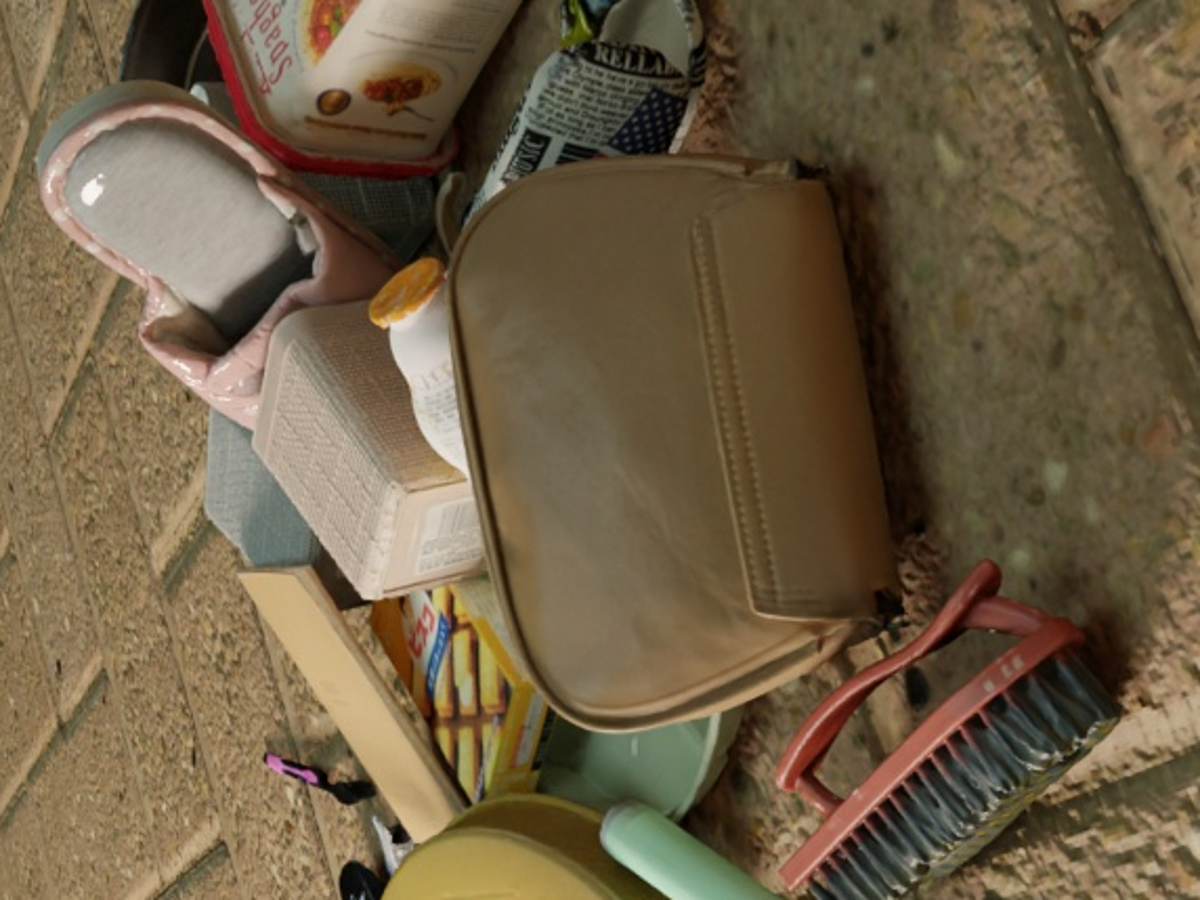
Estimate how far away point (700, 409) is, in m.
0.648
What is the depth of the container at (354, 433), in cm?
87.7
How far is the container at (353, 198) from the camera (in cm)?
96.2
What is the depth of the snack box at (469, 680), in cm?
91.9
